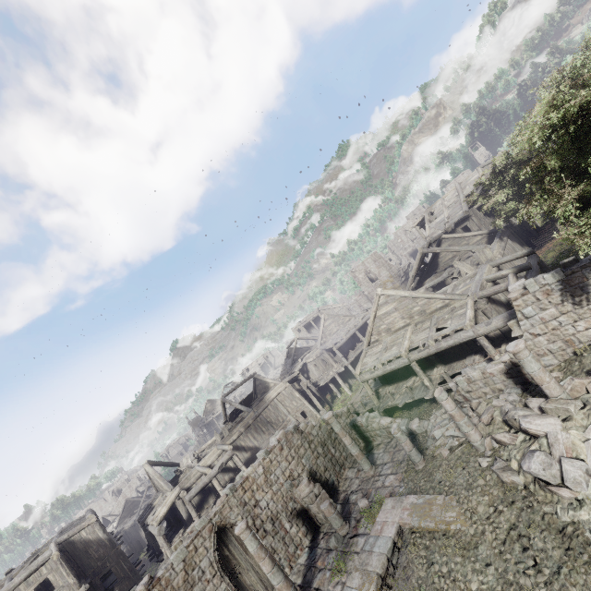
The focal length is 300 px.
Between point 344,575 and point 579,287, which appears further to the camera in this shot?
point 344,575

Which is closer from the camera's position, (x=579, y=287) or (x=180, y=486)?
(x=579, y=287)

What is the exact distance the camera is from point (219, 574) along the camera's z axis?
1271 centimetres

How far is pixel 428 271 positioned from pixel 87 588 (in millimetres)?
36343

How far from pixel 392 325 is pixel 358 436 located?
7843 millimetres

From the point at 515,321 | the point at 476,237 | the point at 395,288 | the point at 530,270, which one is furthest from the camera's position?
the point at 395,288

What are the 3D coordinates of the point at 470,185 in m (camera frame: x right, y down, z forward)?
(18.94, -11.94, 31.98)

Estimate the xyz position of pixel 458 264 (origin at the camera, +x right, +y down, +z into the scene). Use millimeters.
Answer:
(11833, -2246, 21453)

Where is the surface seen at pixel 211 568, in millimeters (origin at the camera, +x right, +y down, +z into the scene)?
(-3635, 11738, 12711)

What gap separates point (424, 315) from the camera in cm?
1888

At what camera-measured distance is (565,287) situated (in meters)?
10.6

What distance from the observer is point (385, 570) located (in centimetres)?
1070

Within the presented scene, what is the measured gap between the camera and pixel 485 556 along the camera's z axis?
8.73m

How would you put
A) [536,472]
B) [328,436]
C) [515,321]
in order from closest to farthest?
1. [536,472]
2. [515,321]
3. [328,436]

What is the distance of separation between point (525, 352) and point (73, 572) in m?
27.4

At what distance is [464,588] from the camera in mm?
8484

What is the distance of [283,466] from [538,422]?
40.6 ft

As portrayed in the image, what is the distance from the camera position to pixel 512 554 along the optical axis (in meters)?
8.21

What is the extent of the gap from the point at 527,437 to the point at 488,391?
334cm

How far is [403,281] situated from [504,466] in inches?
1680

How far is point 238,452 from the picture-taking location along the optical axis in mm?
27109

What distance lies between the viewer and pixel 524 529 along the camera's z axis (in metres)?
8.41

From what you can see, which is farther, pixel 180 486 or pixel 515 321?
pixel 180 486
